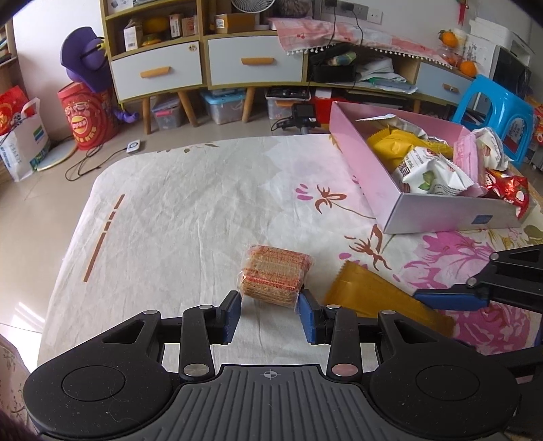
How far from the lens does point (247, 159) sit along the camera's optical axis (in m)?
0.28

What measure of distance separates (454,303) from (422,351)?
0.333 feet

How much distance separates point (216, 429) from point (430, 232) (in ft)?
0.79

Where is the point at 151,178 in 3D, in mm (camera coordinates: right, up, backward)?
(-136, 64, -259)

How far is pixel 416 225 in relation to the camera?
0.20 metres

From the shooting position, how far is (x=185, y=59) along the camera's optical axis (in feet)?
2.44

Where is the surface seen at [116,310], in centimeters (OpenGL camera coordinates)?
(-11.9, -5.8, -16.1)

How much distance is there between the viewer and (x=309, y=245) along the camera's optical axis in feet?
0.67

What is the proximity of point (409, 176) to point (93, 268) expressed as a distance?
28.6 centimetres

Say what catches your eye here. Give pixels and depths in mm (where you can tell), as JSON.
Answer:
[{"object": "pink box", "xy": [438, 214], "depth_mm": 189}, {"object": "blue stool", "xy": [492, 111]}]

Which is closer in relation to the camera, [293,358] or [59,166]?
[293,358]

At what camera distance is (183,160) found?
0.28 m

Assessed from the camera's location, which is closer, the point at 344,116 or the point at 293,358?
the point at 293,358

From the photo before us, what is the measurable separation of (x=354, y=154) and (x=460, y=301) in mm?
184

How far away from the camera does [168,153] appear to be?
0.961 ft

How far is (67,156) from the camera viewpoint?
92.2 cm

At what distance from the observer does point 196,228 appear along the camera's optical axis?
0.702 feet

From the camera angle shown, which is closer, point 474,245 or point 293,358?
point 293,358
